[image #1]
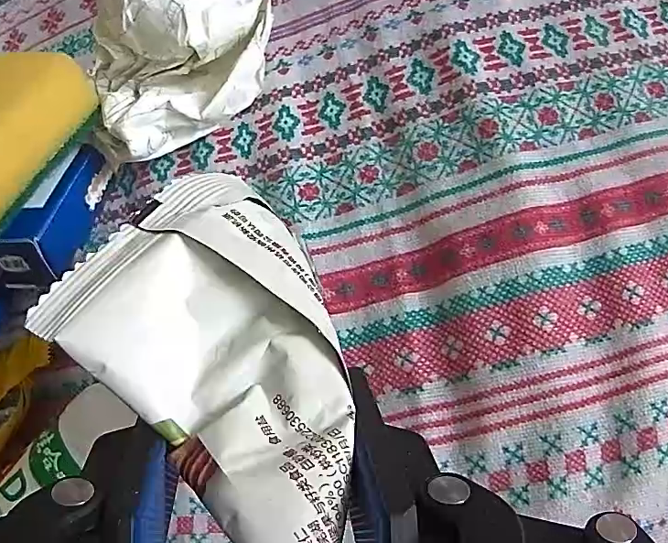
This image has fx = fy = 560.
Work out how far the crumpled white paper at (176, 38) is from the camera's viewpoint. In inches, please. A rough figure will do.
7 in

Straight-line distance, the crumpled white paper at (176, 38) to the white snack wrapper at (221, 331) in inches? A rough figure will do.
5 in

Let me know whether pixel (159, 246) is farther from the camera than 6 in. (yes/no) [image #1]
no

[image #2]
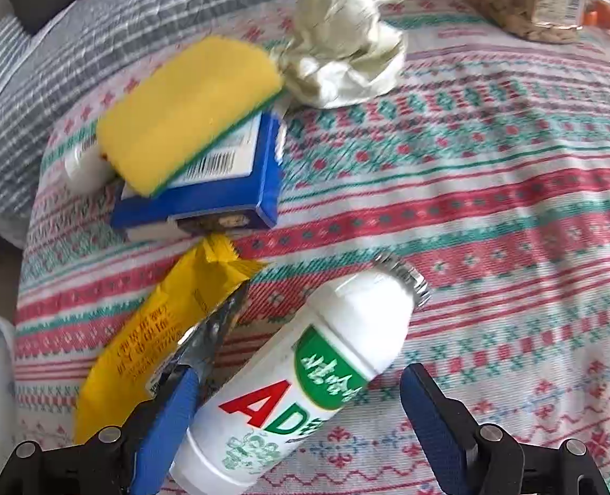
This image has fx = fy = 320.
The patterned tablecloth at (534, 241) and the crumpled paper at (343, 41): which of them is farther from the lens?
the crumpled paper

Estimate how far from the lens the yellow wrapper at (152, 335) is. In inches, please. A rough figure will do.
5 in

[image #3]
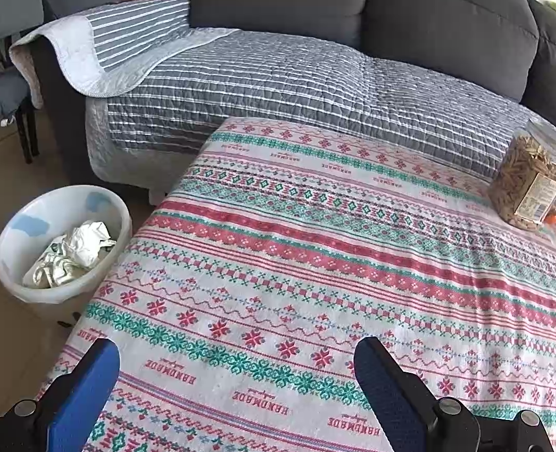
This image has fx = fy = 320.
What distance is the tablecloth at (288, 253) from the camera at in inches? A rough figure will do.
12 in

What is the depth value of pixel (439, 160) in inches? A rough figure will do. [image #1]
7 in

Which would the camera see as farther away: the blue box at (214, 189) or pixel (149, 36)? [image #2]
pixel (149, 36)

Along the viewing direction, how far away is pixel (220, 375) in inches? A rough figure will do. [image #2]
5 in

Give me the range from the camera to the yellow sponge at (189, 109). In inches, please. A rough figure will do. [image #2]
5 in

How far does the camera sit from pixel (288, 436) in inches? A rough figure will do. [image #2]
4 in

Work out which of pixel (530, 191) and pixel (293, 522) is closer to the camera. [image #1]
pixel (293, 522)

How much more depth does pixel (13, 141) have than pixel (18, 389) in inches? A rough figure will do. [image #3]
28 in

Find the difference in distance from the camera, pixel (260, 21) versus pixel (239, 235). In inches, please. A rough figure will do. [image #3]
20 in

